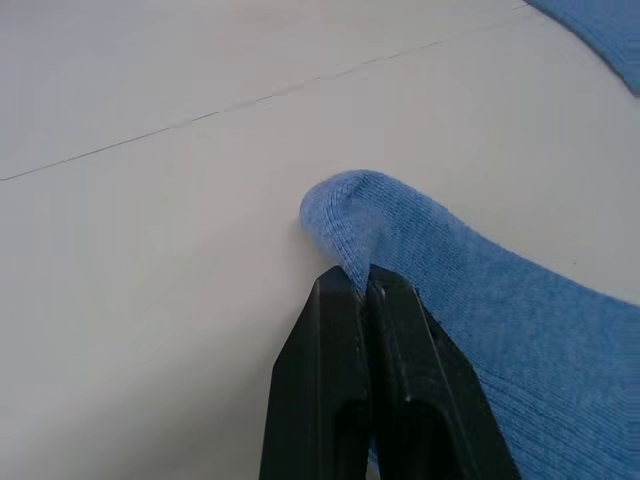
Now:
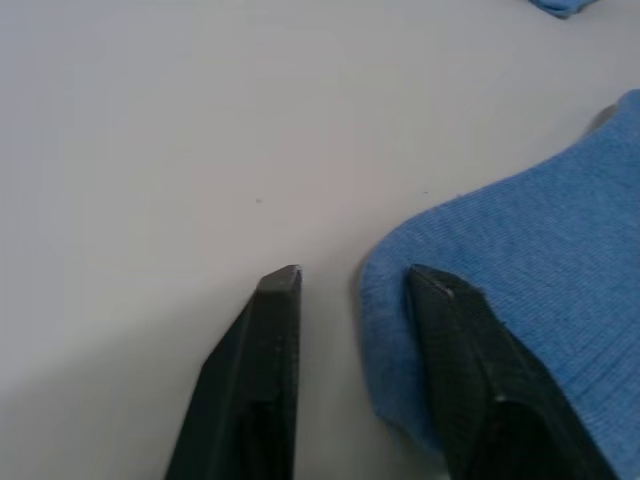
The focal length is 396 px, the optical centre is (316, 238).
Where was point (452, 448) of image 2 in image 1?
on the gripper
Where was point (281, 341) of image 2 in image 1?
on the gripper
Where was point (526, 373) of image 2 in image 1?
on the gripper
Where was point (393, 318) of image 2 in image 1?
moved
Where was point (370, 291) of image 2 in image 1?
moved
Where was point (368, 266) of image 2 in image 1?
moved
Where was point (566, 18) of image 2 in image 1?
out of view
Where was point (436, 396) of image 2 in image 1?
on the gripper
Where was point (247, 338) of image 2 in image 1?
on the gripper
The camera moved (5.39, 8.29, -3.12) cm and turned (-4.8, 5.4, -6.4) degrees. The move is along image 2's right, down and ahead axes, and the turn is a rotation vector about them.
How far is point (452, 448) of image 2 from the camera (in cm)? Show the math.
Same point in image 1: it moves with the camera, so can't triangulate
Estimated depth ≈ 6.8 cm
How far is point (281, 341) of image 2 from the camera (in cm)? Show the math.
Same point in image 1: it moves with the camera, so can't triangulate
Estimated depth ≈ 6.6 cm
